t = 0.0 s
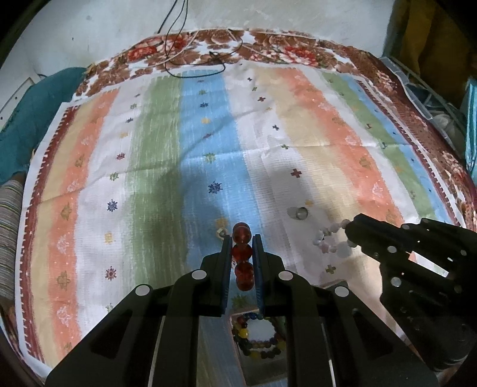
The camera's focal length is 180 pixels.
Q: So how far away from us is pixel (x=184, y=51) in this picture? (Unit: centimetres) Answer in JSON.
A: {"estimate_cm": 54.0}
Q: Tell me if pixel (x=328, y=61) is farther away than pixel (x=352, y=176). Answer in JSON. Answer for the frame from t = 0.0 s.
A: {"estimate": true}
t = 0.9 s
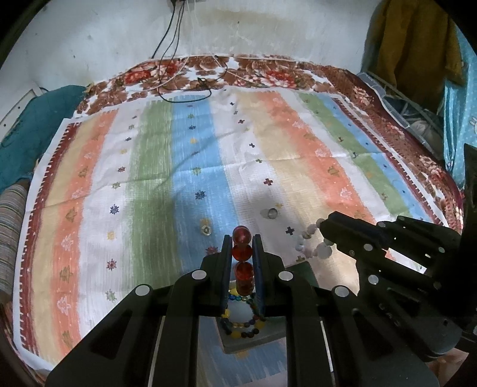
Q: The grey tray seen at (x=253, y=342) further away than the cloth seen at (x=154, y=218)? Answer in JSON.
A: {"estimate": false}
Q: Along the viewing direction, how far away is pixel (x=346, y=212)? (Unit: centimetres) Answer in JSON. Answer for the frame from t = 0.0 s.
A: {"estimate_cm": 28.4}
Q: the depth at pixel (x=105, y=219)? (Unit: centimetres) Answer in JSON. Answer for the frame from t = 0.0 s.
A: {"estimate_cm": 24.7}
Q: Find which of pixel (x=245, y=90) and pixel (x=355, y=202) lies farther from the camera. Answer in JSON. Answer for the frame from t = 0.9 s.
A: {"estimate": "pixel (x=245, y=90)"}
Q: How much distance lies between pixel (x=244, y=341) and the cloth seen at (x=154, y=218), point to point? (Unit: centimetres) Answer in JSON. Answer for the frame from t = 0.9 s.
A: {"estimate_cm": 26.1}
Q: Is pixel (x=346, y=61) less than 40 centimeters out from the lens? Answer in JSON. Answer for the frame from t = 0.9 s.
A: {"estimate": false}
